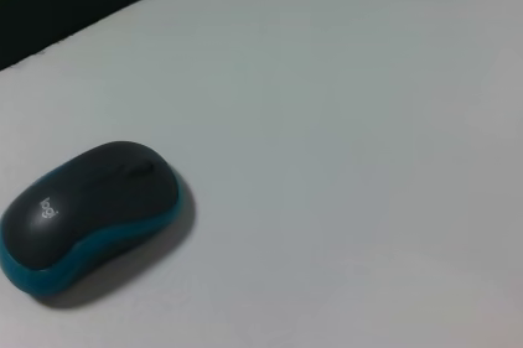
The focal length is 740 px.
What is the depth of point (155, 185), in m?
0.390
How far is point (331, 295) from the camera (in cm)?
37.3
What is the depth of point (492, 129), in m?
0.424
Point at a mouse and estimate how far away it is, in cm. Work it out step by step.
Location: (113, 196)
Edge pixels: (0, 264), (168, 163)
Size in the image = √((168 − 0)² + (264 − 163)²) = 196 px
True size ≈ 9.7 cm
Depth = focal length × true size / size in the image = 740 × 9.7 / 196 = 36.6 cm
